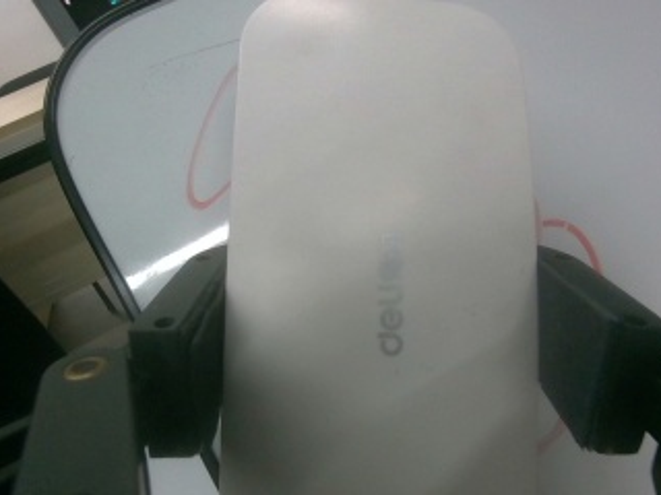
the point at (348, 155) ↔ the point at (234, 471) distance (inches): 2.5
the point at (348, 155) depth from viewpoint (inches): 3.4
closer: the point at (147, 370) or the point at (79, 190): point at (147, 370)
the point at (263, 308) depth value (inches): 3.3
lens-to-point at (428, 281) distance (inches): 3.3
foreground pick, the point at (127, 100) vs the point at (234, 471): point at (234, 471)
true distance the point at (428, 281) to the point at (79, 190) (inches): 3.6
